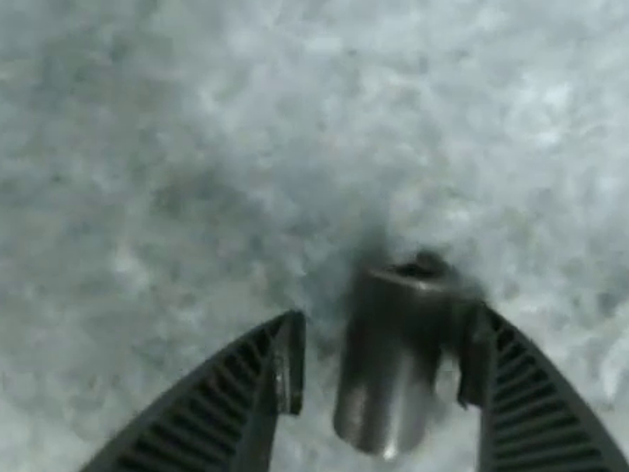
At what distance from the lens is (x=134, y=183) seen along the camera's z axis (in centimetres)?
14.2

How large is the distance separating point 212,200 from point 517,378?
7.4 centimetres

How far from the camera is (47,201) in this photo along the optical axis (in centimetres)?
14.6

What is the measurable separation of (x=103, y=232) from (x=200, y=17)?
5.2 cm

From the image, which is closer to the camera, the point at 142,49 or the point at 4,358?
the point at 142,49

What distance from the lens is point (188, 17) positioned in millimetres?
131

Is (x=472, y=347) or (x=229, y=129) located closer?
(x=472, y=347)

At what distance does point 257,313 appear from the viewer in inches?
5.74

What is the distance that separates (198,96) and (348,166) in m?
0.04

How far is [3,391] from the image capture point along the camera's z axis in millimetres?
160

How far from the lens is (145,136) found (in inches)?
5.47

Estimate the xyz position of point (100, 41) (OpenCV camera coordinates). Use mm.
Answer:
(-45, -41, 135)

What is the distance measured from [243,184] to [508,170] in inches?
2.23

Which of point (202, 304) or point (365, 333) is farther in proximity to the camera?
point (202, 304)

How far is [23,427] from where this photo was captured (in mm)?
162

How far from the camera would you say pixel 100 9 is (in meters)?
0.13

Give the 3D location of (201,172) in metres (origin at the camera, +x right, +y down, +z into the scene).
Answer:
(-0.024, -0.014, 0.139)
